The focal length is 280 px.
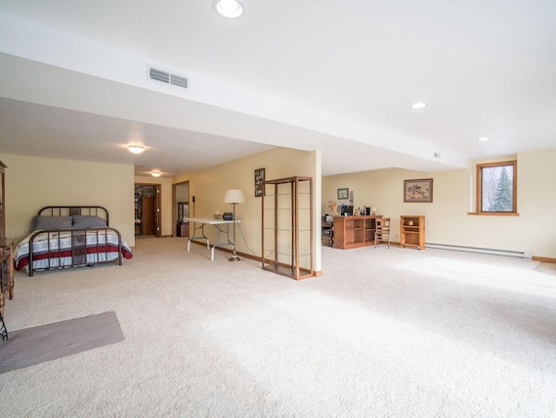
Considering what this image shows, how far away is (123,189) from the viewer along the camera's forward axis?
773cm

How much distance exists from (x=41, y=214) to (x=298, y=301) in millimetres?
6835

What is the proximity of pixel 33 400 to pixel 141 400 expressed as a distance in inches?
25.1

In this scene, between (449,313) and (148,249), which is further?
(148,249)

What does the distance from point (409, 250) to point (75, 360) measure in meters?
7.13

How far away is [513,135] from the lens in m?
4.34

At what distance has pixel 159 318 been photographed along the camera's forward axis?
9.44ft

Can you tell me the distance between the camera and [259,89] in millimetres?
2755

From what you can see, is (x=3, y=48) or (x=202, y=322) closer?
(x=3, y=48)

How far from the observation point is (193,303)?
3304mm

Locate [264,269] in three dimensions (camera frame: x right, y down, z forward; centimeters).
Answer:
(-23, 110, 504)

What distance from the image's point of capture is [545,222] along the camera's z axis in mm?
5476

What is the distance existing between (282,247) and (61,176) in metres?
5.81

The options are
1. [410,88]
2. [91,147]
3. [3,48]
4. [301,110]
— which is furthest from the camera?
[91,147]

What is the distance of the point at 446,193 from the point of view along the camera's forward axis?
23.2ft

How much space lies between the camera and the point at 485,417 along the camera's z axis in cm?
145

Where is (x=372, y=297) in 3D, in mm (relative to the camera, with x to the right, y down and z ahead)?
(1217, 1121, 3454)

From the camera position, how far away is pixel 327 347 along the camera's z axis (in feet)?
7.32

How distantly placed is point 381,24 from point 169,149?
4.86m

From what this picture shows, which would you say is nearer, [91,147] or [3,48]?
[3,48]

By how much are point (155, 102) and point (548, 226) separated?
7434 mm

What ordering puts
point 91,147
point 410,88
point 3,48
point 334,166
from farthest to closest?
point 334,166
point 91,147
point 410,88
point 3,48

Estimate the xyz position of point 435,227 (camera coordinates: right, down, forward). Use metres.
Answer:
(4.29, 0.51, 7.28)
